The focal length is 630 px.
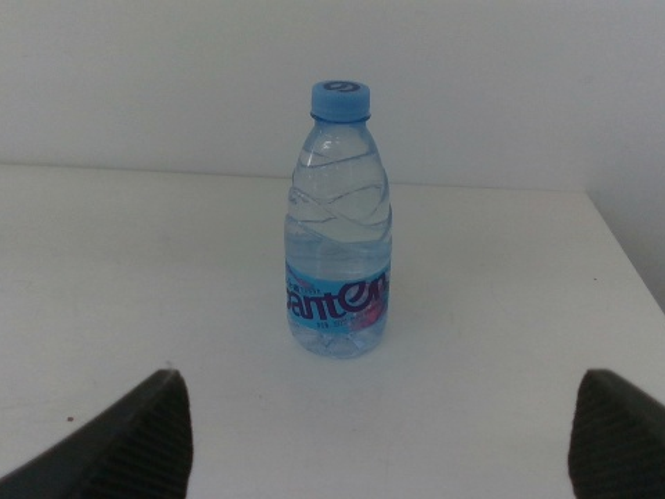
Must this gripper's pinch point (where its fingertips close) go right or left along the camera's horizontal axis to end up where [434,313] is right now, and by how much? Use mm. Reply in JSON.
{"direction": "right", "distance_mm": 62}

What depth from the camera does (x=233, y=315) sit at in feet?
1.411

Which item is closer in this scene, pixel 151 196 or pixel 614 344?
pixel 614 344

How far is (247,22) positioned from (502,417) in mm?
413

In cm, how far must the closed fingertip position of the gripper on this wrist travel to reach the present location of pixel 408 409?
24.8

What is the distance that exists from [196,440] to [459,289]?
0.746 ft

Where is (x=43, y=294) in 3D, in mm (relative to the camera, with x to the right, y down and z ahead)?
(-200, 31, 443)

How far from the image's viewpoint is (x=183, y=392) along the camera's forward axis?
11.4cm

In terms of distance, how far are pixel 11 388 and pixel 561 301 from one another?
366 millimetres

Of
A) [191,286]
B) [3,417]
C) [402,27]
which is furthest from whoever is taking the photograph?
[402,27]

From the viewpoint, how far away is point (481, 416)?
354mm

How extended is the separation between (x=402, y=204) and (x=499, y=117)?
0.127 meters

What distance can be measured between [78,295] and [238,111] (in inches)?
10.20

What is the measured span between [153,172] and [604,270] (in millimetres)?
438

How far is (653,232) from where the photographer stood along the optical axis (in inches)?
25.49

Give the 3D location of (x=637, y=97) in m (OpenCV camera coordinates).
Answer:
(0.285, -0.141, 0.580)

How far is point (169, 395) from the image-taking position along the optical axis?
10.5cm

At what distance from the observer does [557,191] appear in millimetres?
635

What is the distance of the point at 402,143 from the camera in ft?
2.048

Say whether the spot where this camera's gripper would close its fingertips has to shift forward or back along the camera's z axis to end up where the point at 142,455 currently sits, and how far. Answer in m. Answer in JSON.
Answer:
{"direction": "back", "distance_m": 0.023}

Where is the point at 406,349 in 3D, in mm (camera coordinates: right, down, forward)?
(48, 65, 403)

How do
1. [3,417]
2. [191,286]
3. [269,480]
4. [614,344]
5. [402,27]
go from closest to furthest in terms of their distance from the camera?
[269,480], [3,417], [614,344], [191,286], [402,27]

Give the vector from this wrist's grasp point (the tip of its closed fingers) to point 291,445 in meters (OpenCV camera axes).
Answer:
(-0.031, 0.072, 0.213)

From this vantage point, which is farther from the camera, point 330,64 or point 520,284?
point 330,64

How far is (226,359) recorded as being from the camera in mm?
390

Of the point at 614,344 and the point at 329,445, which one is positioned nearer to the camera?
the point at 329,445

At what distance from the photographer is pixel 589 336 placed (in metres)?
0.423
